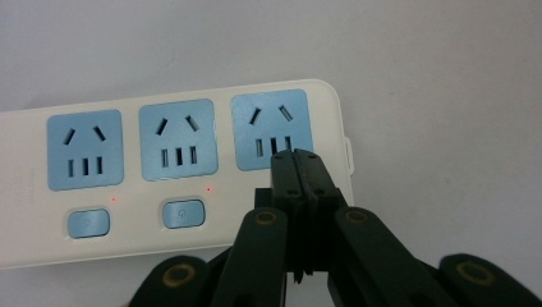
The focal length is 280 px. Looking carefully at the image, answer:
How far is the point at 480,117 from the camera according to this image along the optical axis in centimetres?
15.7

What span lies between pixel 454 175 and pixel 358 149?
5.5cm

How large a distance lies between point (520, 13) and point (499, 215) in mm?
121

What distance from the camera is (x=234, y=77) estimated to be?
0.16m

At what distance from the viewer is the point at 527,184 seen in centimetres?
15.3

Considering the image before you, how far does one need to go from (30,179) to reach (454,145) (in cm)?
21.4

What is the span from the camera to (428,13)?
165mm

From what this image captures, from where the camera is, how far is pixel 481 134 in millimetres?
156

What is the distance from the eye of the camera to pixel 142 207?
121 millimetres

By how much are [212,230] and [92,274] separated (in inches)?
3.15

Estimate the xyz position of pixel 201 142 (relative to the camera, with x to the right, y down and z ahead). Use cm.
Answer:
(-3.1, -0.5, 12.5)

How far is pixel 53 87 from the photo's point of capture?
0.16 metres

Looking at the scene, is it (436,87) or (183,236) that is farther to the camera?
(436,87)

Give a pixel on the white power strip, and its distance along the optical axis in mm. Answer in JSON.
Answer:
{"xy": [193, 218], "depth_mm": 121}

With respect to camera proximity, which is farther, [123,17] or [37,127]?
[123,17]

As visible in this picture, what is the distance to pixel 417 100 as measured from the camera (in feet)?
0.52

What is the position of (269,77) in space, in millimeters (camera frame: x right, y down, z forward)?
(-1, -44, 159)
